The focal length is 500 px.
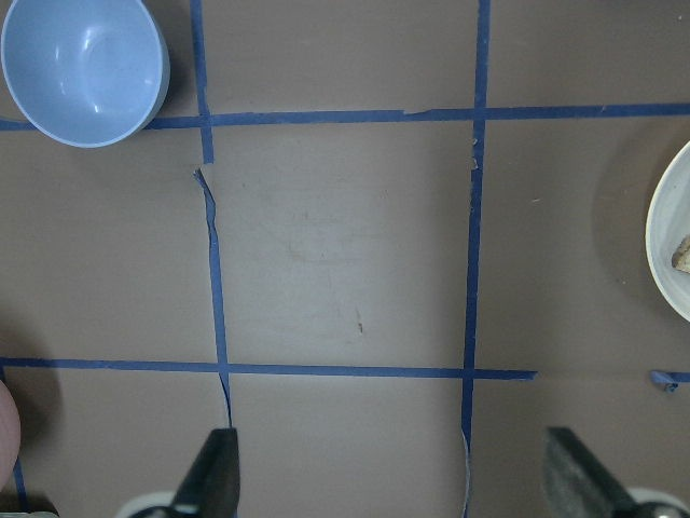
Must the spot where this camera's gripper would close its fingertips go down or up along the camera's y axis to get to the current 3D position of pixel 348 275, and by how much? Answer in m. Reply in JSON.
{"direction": "up", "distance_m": 0.044}

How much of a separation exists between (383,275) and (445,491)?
0.234 metres

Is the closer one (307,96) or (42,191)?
(307,96)

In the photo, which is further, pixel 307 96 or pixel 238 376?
pixel 238 376

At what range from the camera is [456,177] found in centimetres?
43.8

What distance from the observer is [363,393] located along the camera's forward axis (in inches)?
19.33

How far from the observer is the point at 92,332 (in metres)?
0.501

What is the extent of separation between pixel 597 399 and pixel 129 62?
523 mm

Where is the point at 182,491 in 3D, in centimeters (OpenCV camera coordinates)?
(-3.7, 5.2, 11.2)

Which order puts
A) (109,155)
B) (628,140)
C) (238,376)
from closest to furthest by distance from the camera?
(628,140)
(109,155)
(238,376)

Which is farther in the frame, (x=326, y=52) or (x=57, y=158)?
(x=57, y=158)

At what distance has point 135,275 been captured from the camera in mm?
483

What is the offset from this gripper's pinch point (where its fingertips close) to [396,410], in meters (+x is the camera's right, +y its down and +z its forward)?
(0.035, 0.090, 0.332)

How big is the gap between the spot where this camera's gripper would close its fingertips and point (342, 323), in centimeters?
31.7

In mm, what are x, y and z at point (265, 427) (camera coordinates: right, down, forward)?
(-84, 170, 509)

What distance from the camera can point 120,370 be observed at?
1.667 ft

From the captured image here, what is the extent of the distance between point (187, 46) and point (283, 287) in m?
0.228

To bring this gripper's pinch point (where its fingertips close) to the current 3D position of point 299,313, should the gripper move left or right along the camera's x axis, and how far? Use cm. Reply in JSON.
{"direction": "left", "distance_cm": 5.9}

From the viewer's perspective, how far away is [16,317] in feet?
1.654

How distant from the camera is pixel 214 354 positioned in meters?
0.495

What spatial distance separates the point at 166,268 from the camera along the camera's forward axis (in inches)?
18.86

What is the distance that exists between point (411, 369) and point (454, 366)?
4.1 centimetres

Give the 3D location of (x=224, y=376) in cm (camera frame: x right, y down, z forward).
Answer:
(-12.3, 11.5, 50.0)

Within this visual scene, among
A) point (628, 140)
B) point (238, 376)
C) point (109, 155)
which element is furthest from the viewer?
point (238, 376)

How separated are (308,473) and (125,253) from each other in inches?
11.31

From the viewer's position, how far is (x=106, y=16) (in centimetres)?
42.3

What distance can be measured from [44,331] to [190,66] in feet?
0.995
